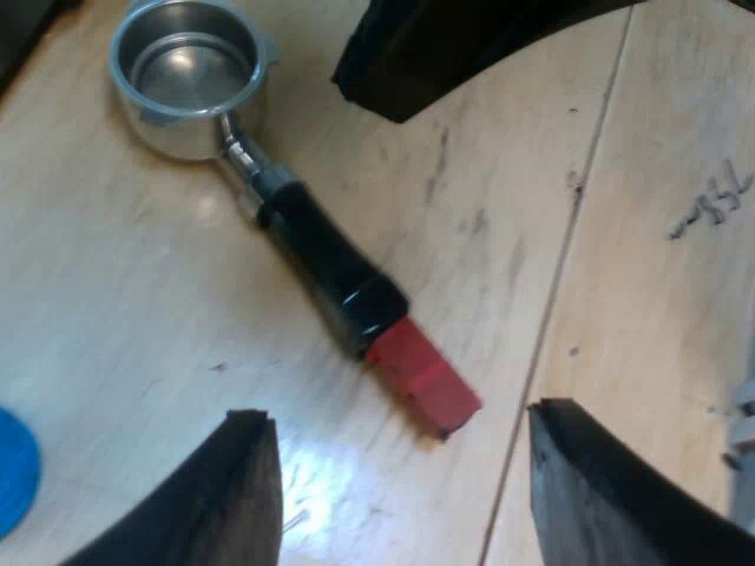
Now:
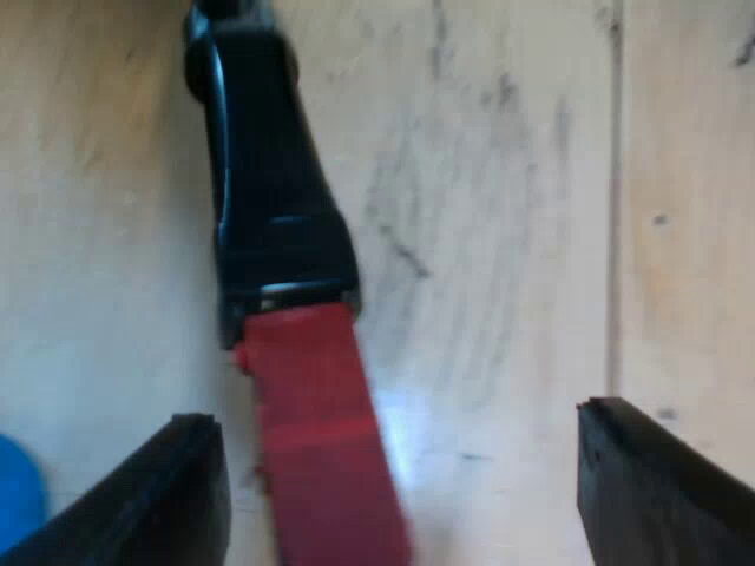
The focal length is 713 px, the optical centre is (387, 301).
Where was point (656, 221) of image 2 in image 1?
[571, 352]
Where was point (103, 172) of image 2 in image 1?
[153, 225]
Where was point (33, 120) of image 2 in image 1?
[108, 173]
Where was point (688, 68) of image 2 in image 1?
[628, 235]
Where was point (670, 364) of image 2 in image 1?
hidden
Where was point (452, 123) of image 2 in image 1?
[431, 240]
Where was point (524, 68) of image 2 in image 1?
[497, 209]
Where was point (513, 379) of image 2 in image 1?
[431, 452]
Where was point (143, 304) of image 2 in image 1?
[160, 334]
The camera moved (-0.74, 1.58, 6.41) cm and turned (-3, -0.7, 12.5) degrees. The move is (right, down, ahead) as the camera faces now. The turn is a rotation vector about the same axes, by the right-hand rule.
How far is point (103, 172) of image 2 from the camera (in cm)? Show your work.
In image 1: (153, 225)
Lens distortion: small
Corrected for the turn = (153, 225) rotated by (3, 0.7, -12.5) degrees = (146, 239)
Disparity in y = 239 - 172 = 67 px
Pixels from centre = 239 - 301 = -62 px
Depth = (focal length × move down - pixels from centre × move ahead) / disparity = (713 × 1.58 - (-62) × 6.41) / 67 = (1126.54 - (-397.42)) / 67 = 1523.96 / 67 = 22.7 cm
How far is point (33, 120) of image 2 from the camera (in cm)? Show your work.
In image 1: (108, 173)
Lens distortion: small
Corrected for the turn = (108, 173) rotated by (3, 0.7, -12.5) degrees = (90, 198)
Disparity in y = 198 - 120 = 78 px
Pixels from centre = 198 - 301 = -103 px
Depth = (focal length × move down - pixels from centre × move ahead) / disparity = (713 × 1.58 - (-103) × 6.41) / 78 = (1126.54 - (-660.23)) / 78 = 1786.77 / 78 = 22.9 cm
